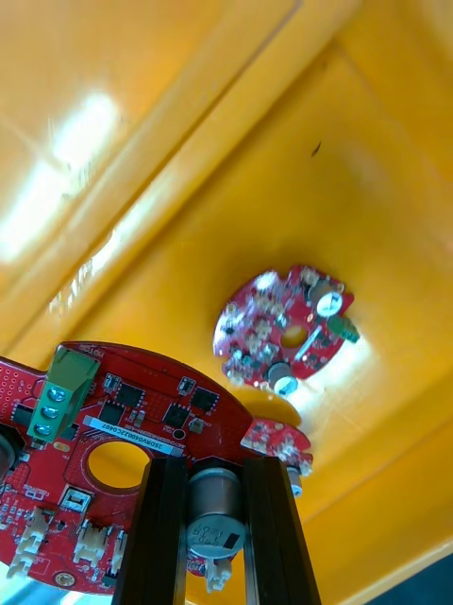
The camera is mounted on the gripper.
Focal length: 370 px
Q1. Depth check: which is nearer the camera, the surface at x=145, y=64 or the surface at x=252, y=358?
A1. The surface at x=145, y=64

Q2. Depth check: which is nearer the camera, the surface at x=261, y=281 or the surface at x=342, y=393?
A2. The surface at x=261, y=281

Q3. Depth check: which is nearer the camera, the surface at x=351, y=115 or the surface at x=418, y=335?
A3. The surface at x=351, y=115

Q4. I'm checking: the surface at x=426, y=337 further than 20 inches from the camera? True or false?
A4. False

Q5. Can you estimate how far the surface at x=261, y=281 is from the surface at x=418, y=335 in inches?
A5. Around 4.9 inches

